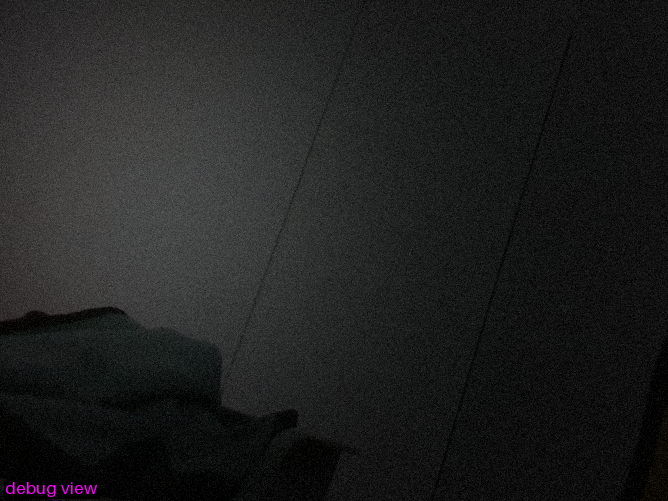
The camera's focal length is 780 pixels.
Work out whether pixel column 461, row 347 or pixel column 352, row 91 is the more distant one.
pixel column 461, row 347
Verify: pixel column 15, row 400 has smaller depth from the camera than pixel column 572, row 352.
yes
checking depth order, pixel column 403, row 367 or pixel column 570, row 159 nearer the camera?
pixel column 403, row 367
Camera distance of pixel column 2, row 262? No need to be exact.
about 47cm
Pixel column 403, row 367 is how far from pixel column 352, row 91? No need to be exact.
about 29cm
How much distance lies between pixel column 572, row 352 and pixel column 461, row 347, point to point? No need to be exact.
about 12cm
